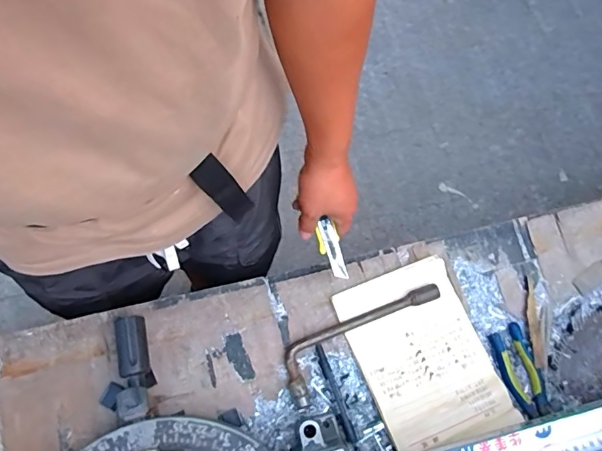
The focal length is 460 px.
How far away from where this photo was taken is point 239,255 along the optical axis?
70.2 centimetres

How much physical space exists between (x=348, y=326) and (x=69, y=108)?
493 mm

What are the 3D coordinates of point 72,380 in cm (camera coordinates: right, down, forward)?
(-31.1, 21.2, 62.3)

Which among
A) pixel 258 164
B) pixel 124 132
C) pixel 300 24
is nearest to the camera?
pixel 124 132

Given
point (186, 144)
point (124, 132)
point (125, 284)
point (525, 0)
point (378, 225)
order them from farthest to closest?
point (525, 0) > point (378, 225) > point (125, 284) > point (186, 144) > point (124, 132)

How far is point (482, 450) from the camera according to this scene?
51.1 centimetres

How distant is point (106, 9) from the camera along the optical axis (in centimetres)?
20.9

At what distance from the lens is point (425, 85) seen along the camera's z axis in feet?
5.418

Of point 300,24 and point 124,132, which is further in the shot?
point 300,24

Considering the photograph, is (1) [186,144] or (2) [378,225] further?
(2) [378,225]

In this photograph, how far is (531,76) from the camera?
1.668 meters

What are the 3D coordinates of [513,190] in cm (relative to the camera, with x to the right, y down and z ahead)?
(70.1, -11.5, 154.7)

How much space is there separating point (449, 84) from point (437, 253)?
1.156m

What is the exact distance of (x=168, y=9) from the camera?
22.3cm

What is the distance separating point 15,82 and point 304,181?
1.250ft

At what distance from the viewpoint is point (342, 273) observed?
0.646 m

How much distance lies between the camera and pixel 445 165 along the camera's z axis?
5.132 ft

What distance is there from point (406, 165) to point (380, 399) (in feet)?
3.421

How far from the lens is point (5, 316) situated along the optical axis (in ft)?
4.221

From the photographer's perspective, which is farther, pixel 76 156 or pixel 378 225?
pixel 378 225

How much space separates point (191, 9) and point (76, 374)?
0.565 m

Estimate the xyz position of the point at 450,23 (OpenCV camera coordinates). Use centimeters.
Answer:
(55.9, -75.6, 177.4)

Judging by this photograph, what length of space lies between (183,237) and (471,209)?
1.163 metres
